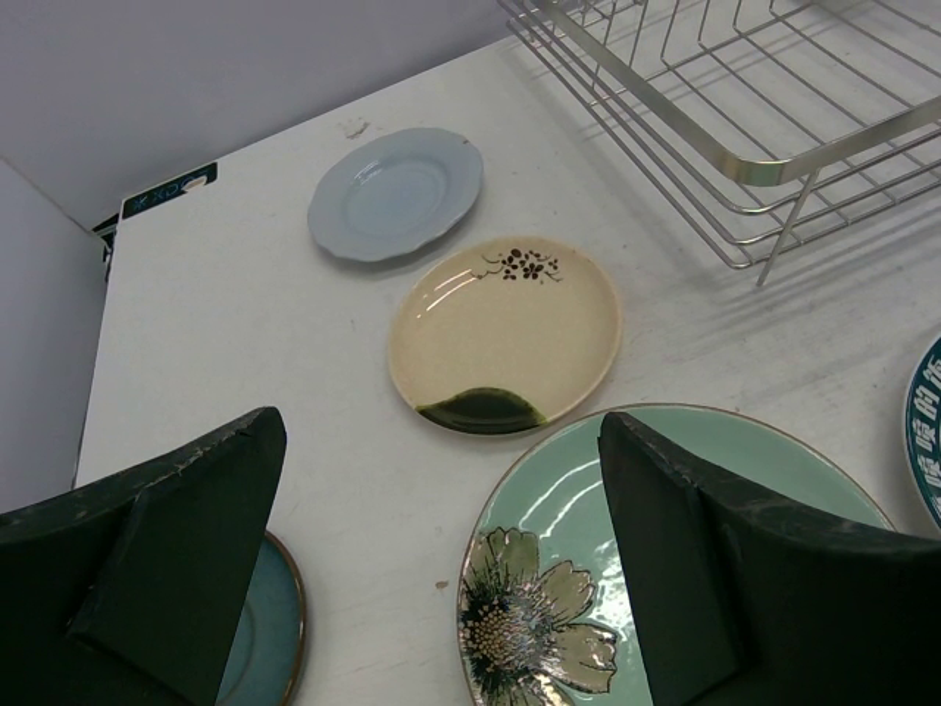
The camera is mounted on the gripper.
I'd like the distance from the camera to the plate at pixel (505, 337).
A. 0.377 metres B. 0.181 metres
A. 0.377 metres

Q: how far are the fingertips from the dish rack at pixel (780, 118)?
A. 0.040 metres B. 0.189 metres C. 0.411 metres D. 0.087 metres
C. 0.411 metres

Sideways adjustment for the plate at pixel (505, 337)?
A. right: 0.034 metres B. left: 0.034 metres
A. right: 0.034 metres

